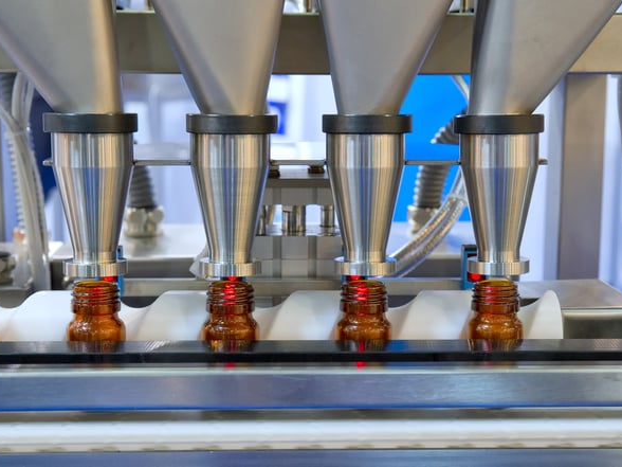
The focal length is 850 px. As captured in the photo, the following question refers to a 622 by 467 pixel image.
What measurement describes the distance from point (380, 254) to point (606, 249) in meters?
2.27

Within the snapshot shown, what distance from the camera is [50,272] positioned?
983 millimetres

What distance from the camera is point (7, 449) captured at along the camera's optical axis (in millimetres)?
516

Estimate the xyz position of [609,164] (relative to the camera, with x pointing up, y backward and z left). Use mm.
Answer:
(215, -2631, -933)

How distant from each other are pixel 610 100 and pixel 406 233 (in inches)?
58.0

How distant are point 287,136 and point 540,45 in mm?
2978

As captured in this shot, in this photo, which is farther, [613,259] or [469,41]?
[613,259]

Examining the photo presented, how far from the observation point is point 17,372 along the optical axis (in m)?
0.52

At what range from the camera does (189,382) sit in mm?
519

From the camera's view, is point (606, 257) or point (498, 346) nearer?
point (498, 346)

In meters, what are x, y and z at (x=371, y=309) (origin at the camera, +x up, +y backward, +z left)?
(-0.05, -0.57, -0.04)

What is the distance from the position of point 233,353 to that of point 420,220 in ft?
2.59

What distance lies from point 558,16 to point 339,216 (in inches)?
7.3

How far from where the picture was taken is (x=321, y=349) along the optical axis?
54 centimetres

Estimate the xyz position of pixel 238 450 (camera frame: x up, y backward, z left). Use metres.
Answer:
(-0.13, -0.52, 0.04)

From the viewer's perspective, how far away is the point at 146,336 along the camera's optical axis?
608 mm

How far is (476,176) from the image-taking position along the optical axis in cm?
55

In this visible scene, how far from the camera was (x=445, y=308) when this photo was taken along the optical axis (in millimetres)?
613

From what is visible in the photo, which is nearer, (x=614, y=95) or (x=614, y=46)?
(x=614, y=46)

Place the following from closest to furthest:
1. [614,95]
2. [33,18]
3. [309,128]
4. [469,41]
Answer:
[33,18], [469,41], [614,95], [309,128]

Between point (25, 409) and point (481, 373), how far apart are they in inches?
11.1

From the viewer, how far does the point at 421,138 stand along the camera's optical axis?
300 centimetres

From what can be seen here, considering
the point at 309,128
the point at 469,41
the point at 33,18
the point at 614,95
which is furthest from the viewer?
the point at 309,128
